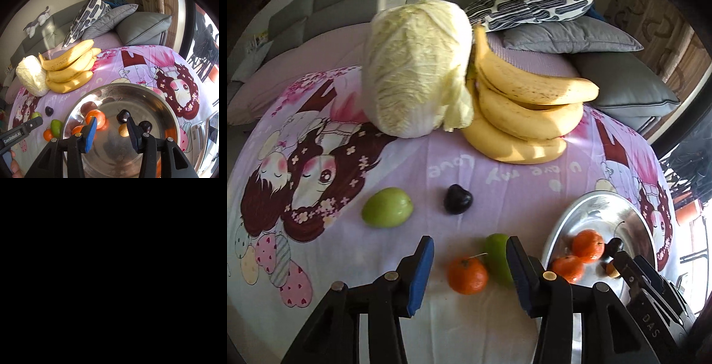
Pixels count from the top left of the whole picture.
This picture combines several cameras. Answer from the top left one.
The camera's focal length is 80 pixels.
- The small tan fruit at pixel column 123, row 130 to the spot at pixel column 138, row 60, how far (millimeters)?
- ~237 mm
- the depth at the spot at pixel column 121, row 74 (millimeters)?
- ~241 mm
- Along the viewing direction, how far away is the steel bowl at pixel column 157, row 101 (millimeters)?
- ~153 mm
- Depth reading at the spot at pixel column 97, row 106 (millimeters)?
- ~196 mm
